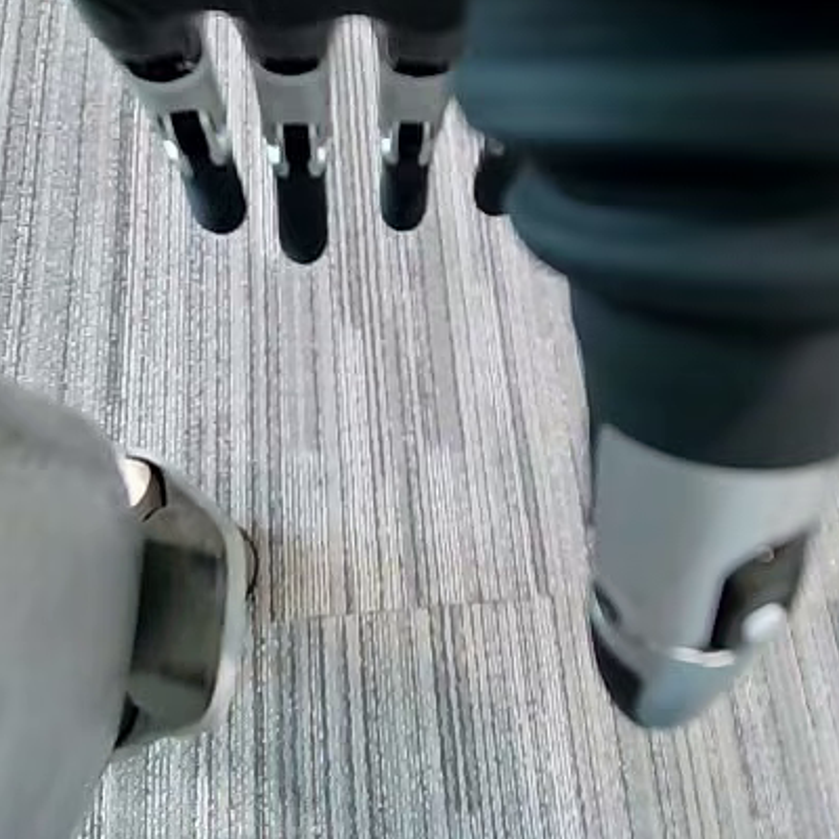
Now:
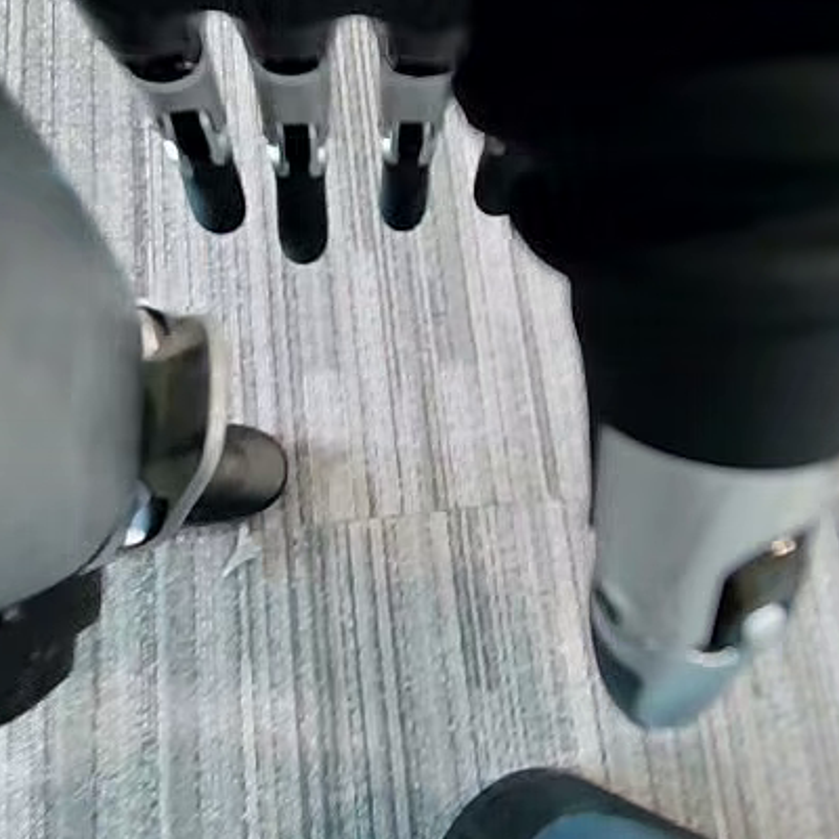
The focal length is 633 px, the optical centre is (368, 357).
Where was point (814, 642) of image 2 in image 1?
[812, 759]
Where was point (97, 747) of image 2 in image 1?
out of view
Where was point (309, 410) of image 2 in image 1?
[286, 493]
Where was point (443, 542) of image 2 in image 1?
[425, 643]
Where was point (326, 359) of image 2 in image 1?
[306, 439]
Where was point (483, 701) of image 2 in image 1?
[463, 825]
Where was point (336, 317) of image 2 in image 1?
[320, 395]
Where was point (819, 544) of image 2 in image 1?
[816, 650]
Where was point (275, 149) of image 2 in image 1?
on the gripper
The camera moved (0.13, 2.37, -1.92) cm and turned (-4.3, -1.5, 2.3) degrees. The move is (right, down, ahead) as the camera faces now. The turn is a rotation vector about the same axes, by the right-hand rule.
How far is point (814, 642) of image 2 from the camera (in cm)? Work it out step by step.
Same point in image 1: (812, 759)
Lens distortion: small
Without the rotation = (812, 759) rotated by (4.3, 1.5, -2.3) degrees = (832, 684)
Shift in y = 684 - 642 = 42 px
Pixels from centre = 684 - 357 = 327 px
Depth = (focal length * move down - pixels from centre * move ahead) / shift = (633 * 2.37 - 327 * (-1.92)) / 42 = (1500.21 - (-627.84)) / 42 = 2128.05 / 42 = 50.7 cm
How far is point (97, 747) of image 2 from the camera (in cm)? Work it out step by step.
Same point in image 1: out of view, so can't triangulate
Estimated depth ~ 38.0 cm
